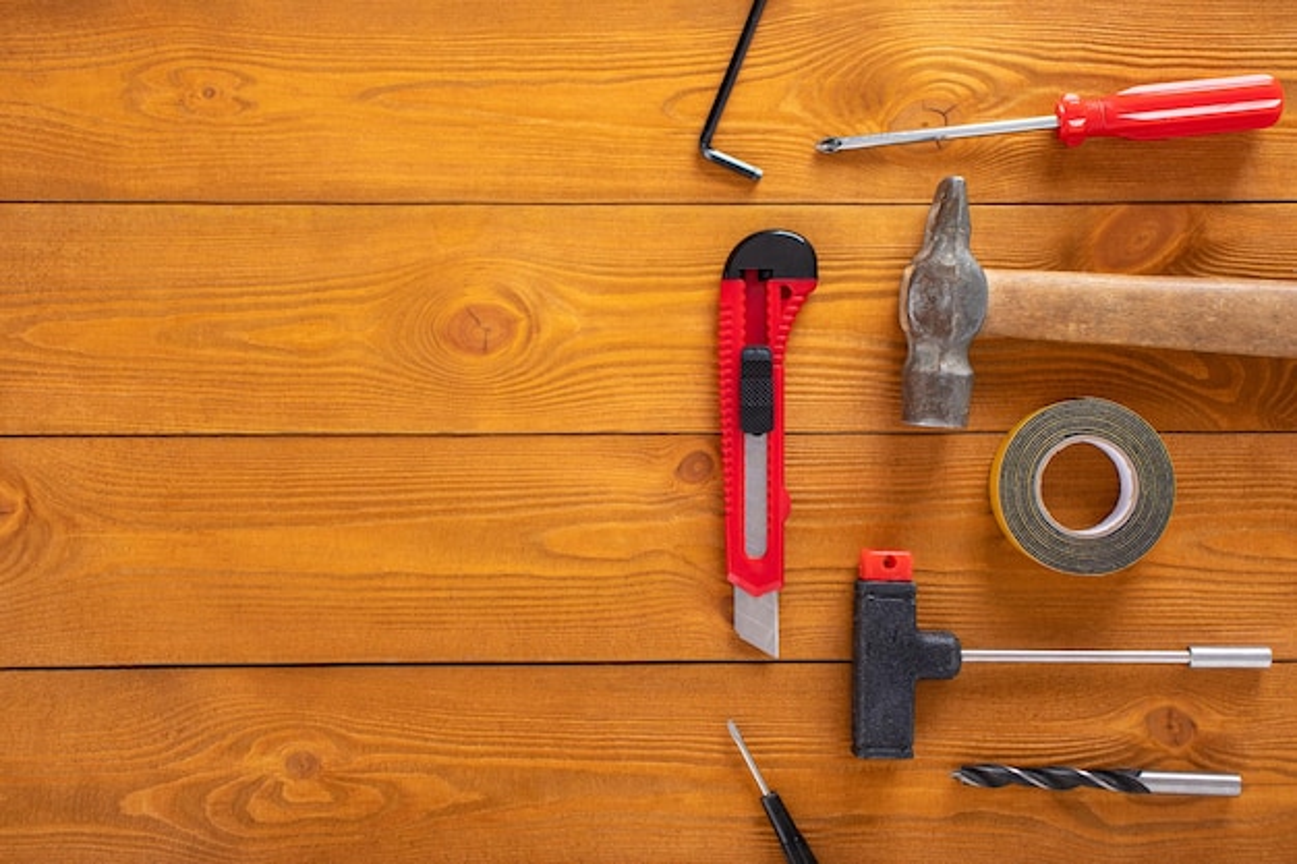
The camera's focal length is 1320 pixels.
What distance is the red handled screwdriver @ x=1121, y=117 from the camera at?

roughly 539 millimeters

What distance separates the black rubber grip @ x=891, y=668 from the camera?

roughly 548 millimeters

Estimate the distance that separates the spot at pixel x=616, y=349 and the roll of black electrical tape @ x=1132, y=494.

roughly 220 millimeters

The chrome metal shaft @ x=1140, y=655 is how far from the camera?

roughly 554 millimeters

